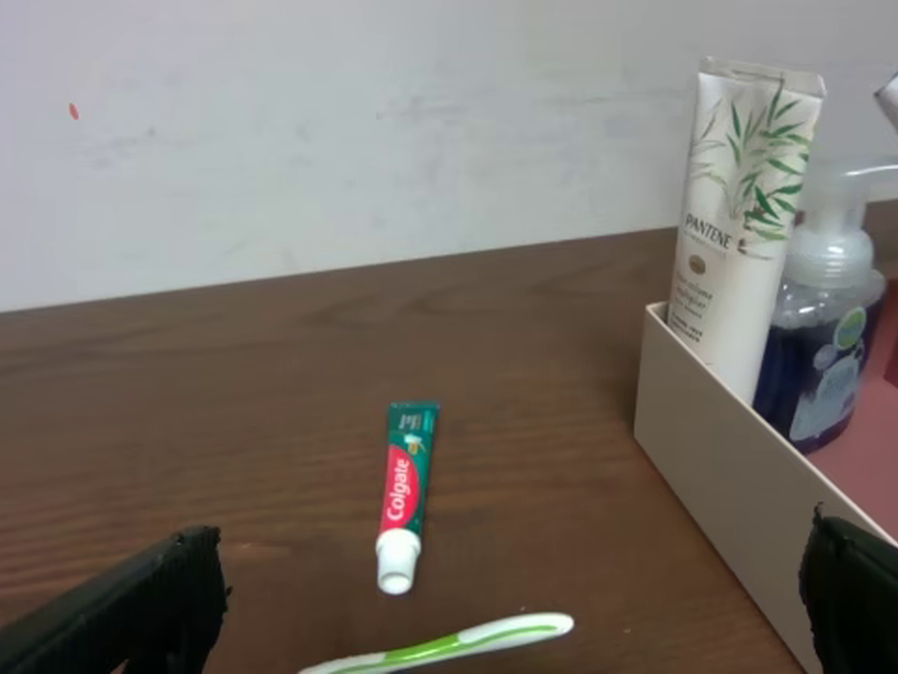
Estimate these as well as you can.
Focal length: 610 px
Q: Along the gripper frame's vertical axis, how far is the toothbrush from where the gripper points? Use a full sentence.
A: Seen from the wrist camera, the toothbrush sits off the gripper axis vertically, at 154 mm down.
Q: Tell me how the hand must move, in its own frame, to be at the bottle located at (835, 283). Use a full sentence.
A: Measured from the fingertips in the tool frame, the bottle located at (835, 283) lies 165 mm right, 35 mm down and 210 mm forward.
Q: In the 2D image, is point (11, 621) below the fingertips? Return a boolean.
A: True.
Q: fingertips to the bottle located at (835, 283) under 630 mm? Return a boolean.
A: true
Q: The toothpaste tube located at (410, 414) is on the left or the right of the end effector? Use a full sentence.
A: The toothpaste tube located at (410, 414) is positioned to the gripper's left.
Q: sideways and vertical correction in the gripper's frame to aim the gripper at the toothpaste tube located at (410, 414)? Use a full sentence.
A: Aligning the claw with the toothpaste tube located at (410, 414) in the gripper's own frame takes 57 mm left and 140 mm down.
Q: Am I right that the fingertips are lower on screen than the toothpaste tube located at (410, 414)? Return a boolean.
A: True.
